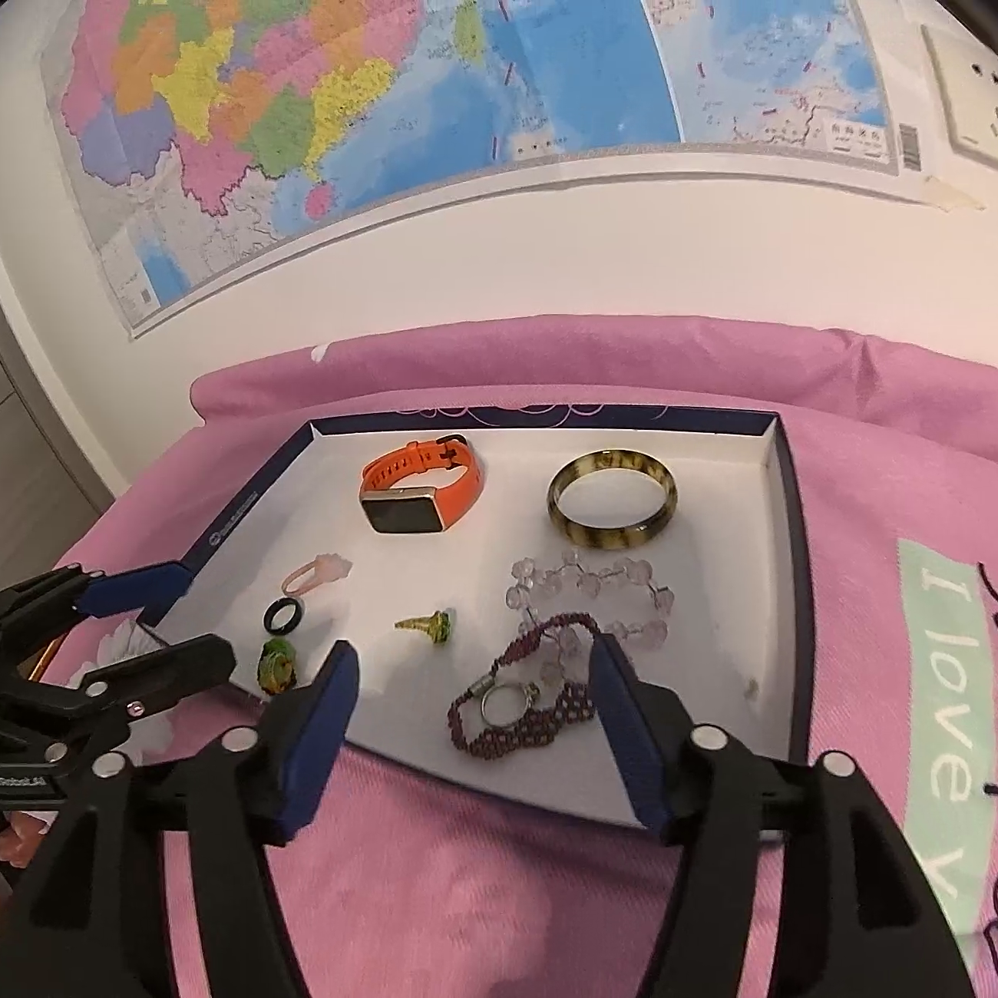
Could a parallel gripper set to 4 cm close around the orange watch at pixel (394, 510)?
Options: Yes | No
No
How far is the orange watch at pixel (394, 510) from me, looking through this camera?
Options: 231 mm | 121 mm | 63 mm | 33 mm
231 mm
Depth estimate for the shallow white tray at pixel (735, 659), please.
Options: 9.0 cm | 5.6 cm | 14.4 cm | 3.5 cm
14.4 cm
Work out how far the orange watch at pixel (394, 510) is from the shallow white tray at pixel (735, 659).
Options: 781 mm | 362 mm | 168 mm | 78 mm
168 mm
